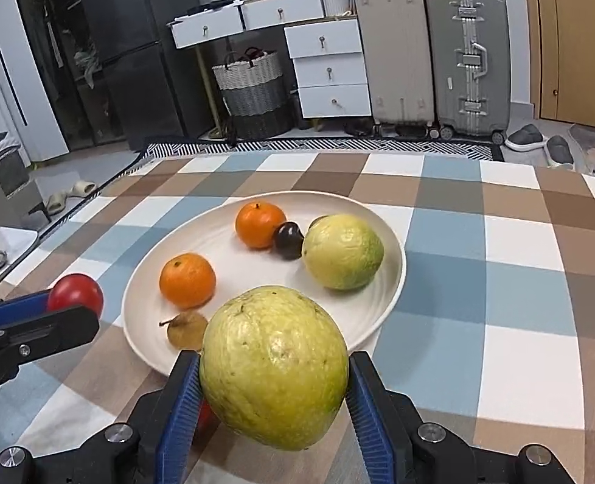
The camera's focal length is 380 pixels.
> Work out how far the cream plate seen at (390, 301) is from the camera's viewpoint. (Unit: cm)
23.3 cm
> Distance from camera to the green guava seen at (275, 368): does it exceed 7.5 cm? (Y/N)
Y
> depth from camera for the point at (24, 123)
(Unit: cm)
288.8 cm
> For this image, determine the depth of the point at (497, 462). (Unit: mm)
68 mm
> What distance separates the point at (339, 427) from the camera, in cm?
19.1 cm
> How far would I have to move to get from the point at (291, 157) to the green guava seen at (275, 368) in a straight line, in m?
0.449 m
